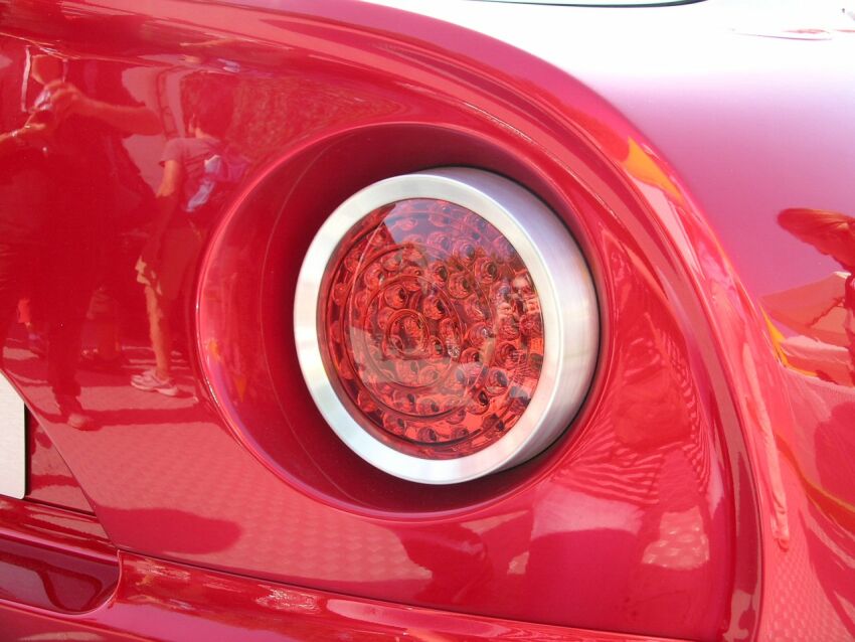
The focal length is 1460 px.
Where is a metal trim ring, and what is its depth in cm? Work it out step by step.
Location: (556, 312)
Opposite edges: (402, 478), (523, 188)
Size in the image = sqrt((523 - 402)^2 + (478 - 188)^2) = 314 px
Actual size ≈ 13.0 cm
Distance from the camera = focal length * actual size / size in the image = 1460 * 13.0 / 314 = 60.4 cm
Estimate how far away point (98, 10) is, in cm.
65.6
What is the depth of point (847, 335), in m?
0.594
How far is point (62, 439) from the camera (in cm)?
71.1
